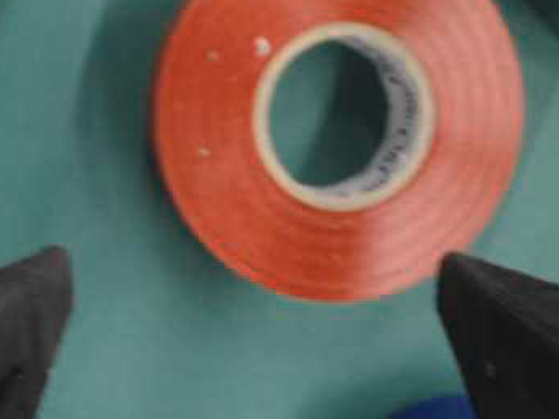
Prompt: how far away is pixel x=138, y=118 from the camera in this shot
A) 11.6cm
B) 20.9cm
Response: B)

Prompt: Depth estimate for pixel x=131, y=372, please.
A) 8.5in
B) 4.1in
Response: A)

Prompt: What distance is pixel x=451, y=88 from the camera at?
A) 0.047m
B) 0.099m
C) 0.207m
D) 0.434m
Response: C)

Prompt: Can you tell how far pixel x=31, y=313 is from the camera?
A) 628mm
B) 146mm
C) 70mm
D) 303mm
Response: B)

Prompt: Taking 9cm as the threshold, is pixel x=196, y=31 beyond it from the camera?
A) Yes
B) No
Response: A)

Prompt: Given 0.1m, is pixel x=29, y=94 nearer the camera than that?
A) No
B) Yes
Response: A)

